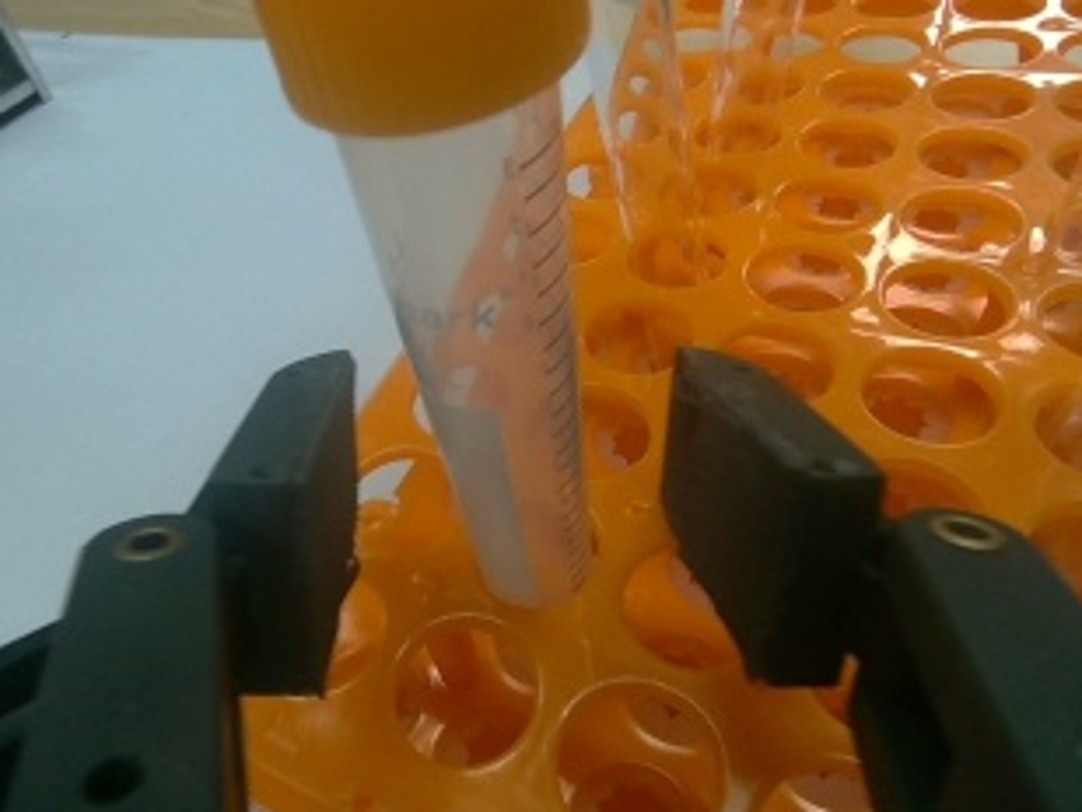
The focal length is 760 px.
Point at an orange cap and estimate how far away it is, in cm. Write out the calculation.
Position in the image: (393, 64)
Edge pixels: (278, 68), (565, 68)
Apparent size = 565 − 278 = 287 px
Real size ≈ 1.9 cm
Distance from the camera = focal length × real size / apparent size = 760 × 1.9 / 287 = 5.0 cm
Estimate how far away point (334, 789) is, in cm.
9.2
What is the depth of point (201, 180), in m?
0.297
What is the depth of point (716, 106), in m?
0.175
